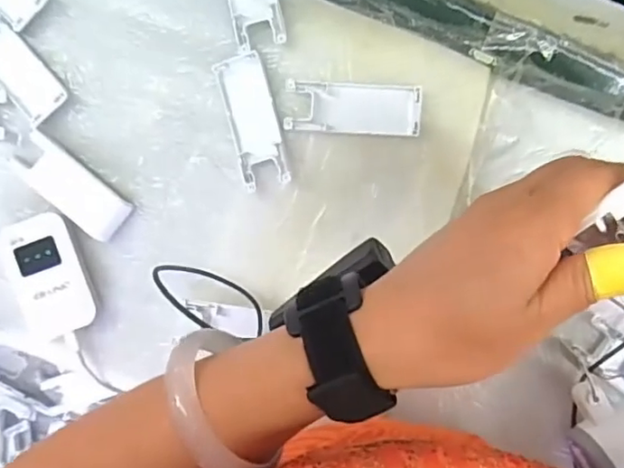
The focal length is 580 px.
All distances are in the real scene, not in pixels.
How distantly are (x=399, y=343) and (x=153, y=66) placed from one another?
0.36m

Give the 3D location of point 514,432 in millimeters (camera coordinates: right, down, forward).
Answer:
(166, 163, 469)

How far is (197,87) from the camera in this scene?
18.86 inches

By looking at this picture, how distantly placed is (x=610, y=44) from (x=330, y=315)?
362 millimetres

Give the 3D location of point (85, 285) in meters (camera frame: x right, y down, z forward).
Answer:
(-0.186, 0.042, 0.490)

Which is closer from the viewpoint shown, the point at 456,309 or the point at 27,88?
the point at 456,309

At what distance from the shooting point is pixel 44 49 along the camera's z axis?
496 mm

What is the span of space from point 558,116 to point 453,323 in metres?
0.31

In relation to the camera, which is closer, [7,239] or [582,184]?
[582,184]

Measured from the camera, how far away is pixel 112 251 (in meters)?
0.49

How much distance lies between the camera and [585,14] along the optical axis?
0.45m

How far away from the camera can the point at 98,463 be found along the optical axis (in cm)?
25.9

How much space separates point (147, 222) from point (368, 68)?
0.22 metres

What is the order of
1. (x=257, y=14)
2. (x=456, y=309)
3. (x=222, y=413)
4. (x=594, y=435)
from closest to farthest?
1. (x=456, y=309)
2. (x=222, y=413)
3. (x=594, y=435)
4. (x=257, y=14)

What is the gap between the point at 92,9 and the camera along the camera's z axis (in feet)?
1.62

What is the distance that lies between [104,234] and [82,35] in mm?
166

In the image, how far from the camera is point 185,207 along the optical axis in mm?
487

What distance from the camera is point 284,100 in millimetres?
464

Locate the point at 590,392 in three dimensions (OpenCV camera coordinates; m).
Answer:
(0.206, 0.117, 0.420)

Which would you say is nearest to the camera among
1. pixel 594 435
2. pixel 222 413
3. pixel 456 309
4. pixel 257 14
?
pixel 456 309

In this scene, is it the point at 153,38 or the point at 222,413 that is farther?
the point at 153,38

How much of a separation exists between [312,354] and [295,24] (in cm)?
32.2

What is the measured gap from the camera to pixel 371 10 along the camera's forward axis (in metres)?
0.47
